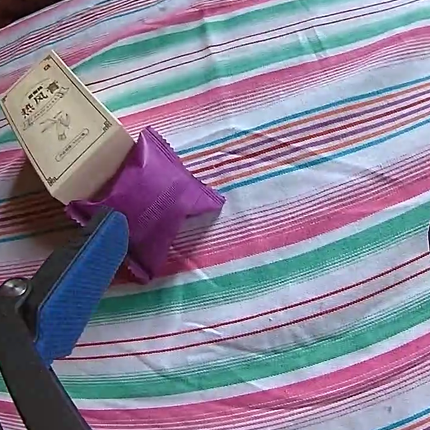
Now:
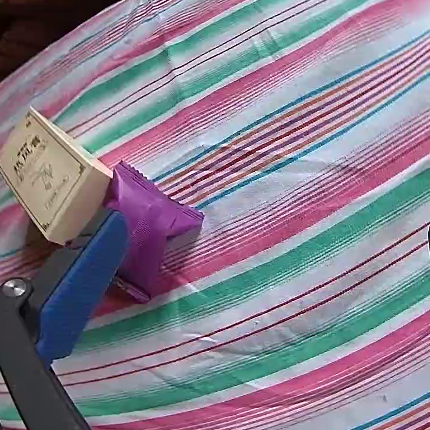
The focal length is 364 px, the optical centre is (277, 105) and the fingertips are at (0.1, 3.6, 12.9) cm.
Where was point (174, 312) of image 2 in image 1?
[177, 297]
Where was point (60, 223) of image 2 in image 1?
[70, 180]
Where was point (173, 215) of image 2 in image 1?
[197, 194]
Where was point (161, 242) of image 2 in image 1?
[179, 220]
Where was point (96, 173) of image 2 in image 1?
[122, 133]
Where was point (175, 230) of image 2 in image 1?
[196, 209]
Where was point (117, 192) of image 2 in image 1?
[142, 158]
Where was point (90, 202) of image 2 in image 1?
[107, 164]
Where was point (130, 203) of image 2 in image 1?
[155, 172]
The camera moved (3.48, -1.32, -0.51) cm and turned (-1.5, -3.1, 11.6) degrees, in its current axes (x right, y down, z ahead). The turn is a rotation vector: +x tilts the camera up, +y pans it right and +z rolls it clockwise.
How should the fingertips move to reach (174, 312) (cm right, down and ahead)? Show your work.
In image 1: (177, 297)
Lens distortion: too large to triangulate
Estimated depth ≈ 17.0 cm
Right of the camera ≈ -5.6 cm
Down from the camera ≈ 11.4 cm
From the fingertips = (right, down, depth) - fingertips = (-5.6, 11.4, 17.0) - (0.1, 3.6, 12.9) = (-5.7, 7.8, 4.1) cm
Would closing now pinch that exact spot? no
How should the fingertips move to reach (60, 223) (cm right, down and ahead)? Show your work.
In image 1: (70, 180)
Lens distortion: too large to triangulate
Estimated depth ≈ 16.2 cm
Right of the camera ≈ -11.6 cm
Down from the camera ≈ 6.3 cm
From the fingertips = (right, down, depth) - fingertips = (-11.6, 6.3, 16.2) - (0.1, 3.6, 12.9) = (-11.7, 2.7, 3.3) cm
Would closing now pinch that exact spot? no
